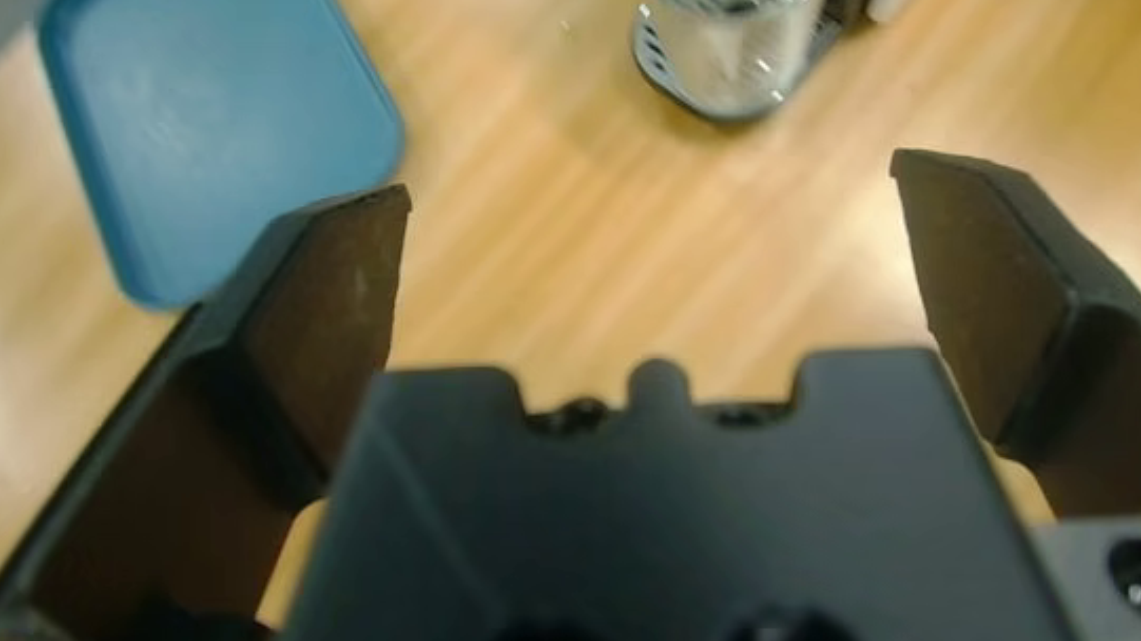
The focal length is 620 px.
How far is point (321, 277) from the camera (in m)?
0.091
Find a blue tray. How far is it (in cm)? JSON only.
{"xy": [199, 85], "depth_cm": 35.6}
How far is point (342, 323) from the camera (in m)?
0.095
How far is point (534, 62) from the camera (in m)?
0.336
